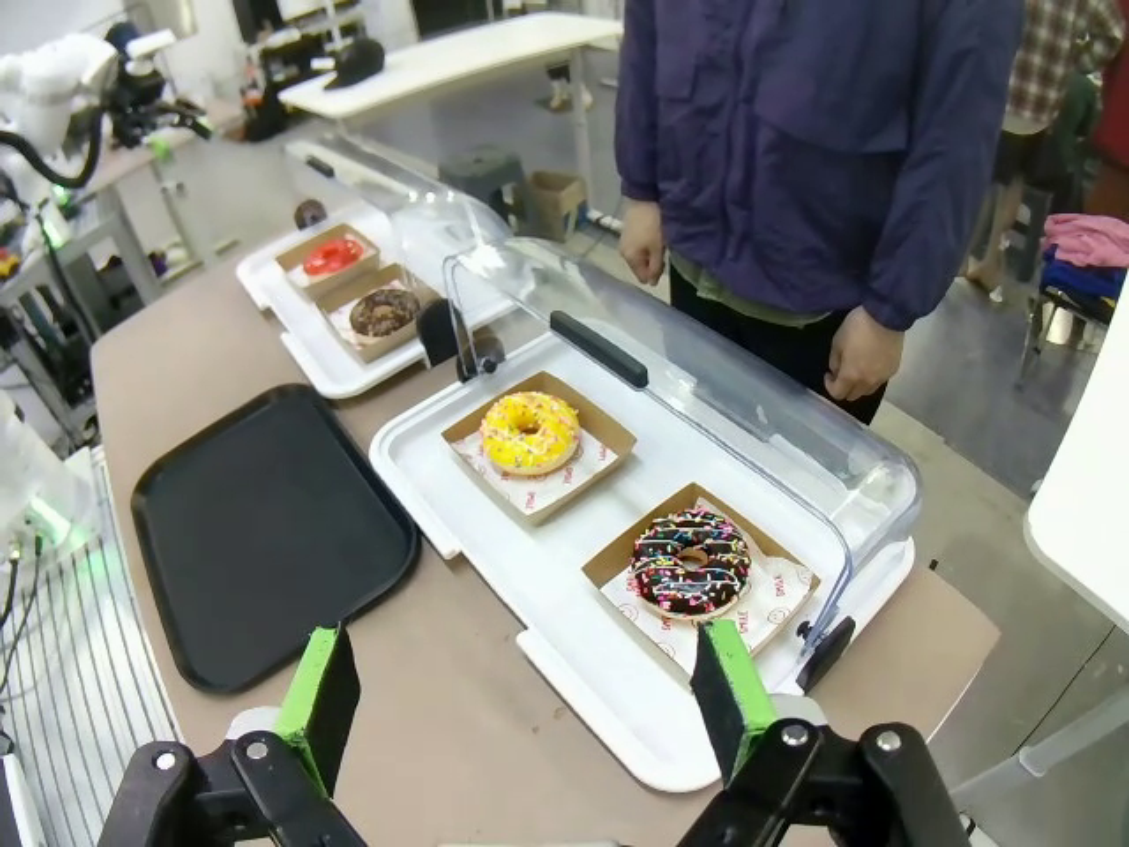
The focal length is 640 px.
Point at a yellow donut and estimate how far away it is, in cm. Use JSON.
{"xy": [531, 431], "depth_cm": 61.0}
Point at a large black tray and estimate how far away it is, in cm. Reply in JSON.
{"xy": [272, 533], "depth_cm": 58.7}
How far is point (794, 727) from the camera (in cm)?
8.9
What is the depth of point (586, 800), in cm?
39.9
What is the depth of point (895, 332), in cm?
68.1
